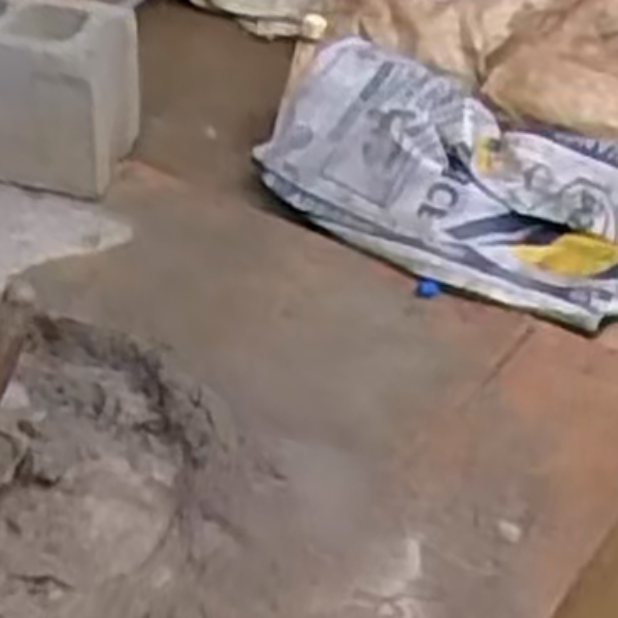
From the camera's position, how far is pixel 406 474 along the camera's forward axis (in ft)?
4.127

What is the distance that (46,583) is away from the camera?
3.454ft

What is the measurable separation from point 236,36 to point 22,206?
513 millimetres

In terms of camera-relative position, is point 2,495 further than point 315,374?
No

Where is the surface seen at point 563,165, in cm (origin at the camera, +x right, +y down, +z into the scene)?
(29.4, -16.5, 158.5)

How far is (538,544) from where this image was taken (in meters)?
1.199

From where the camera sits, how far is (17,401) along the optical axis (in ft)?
4.052

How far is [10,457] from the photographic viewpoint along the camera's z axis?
1.097 meters

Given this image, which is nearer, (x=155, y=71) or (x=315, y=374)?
(x=315, y=374)

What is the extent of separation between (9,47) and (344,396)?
1.766 feet

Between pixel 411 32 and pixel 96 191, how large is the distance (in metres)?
0.512

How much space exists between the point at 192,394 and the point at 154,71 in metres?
0.753

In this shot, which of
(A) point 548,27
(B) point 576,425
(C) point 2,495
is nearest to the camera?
(C) point 2,495

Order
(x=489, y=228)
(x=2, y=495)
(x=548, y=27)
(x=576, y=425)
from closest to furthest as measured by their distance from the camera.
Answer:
(x=2, y=495) < (x=576, y=425) < (x=489, y=228) < (x=548, y=27)

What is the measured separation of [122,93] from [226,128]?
0.181 meters

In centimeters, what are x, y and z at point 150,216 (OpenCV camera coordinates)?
(-18.5, -10.8, 153.1)

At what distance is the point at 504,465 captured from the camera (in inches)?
50.59

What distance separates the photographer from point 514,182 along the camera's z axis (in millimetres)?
1573

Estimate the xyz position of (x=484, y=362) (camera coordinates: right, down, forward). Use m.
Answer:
(0.181, 0.057, 1.390)

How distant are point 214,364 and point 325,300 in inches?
6.83

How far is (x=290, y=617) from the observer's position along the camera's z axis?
110.0 cm

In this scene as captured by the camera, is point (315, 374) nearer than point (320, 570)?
No

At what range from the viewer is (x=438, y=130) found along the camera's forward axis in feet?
5.094
